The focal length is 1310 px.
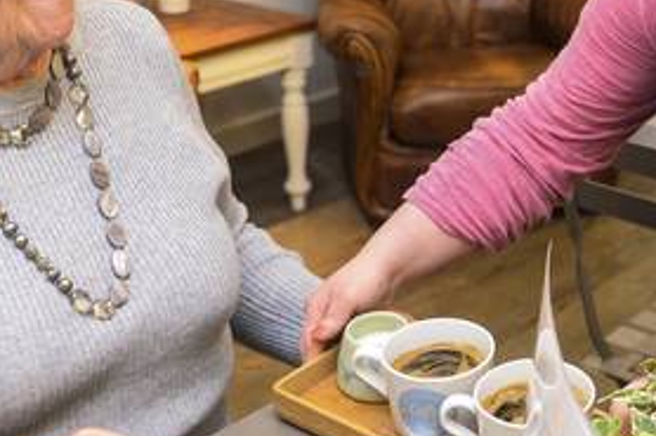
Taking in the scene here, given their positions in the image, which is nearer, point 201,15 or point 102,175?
point 102,175

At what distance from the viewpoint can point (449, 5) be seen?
4060 mm

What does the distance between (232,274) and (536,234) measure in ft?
7.97

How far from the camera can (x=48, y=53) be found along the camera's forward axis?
4.65ft

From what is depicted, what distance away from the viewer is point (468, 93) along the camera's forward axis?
358 cm

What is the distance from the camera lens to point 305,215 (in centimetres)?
399

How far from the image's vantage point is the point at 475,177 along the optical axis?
147 cm

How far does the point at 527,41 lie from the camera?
13.3ft

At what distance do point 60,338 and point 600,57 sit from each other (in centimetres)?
64

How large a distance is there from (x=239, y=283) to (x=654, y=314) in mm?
1496

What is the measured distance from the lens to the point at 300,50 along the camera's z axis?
3659 mm

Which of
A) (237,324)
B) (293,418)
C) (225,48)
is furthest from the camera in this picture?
(225,48)

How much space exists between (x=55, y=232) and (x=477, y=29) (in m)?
2.88

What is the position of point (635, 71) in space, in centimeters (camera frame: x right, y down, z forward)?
(34, -16, 141)

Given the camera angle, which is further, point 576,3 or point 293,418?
point 576,3

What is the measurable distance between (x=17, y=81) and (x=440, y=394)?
1.87 feet

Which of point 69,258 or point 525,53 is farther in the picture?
point 525,53

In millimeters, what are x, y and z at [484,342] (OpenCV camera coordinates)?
(151, 120, 1265)

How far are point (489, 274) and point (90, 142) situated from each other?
223cm

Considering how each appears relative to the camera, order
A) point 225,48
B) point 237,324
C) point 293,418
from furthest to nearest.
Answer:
point 225,48 > point 237,324 > point 293,418

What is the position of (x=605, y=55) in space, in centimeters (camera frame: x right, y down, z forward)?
(30, -18, 141)

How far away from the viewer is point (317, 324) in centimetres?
146

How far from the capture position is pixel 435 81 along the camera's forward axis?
11.9 feet
